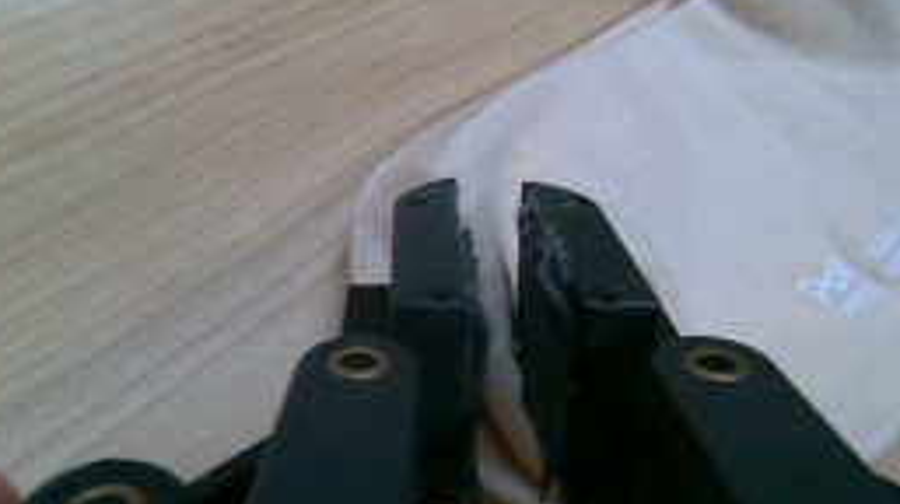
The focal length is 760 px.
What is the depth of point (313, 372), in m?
0.072
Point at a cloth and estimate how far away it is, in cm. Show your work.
Pixel: (831, 155)
Opposite edges: (616, 28), (896, 435)
Size in the image = sqrt((896 - 616)^2 + (435 - 28)^2) = 494 px
Actual size: about 9.1 cm
Depth = focal length * actual size / size in the image = 760 * 9.1 / 494 = 14.0 cm
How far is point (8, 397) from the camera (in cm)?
10.7
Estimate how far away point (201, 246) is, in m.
0.123
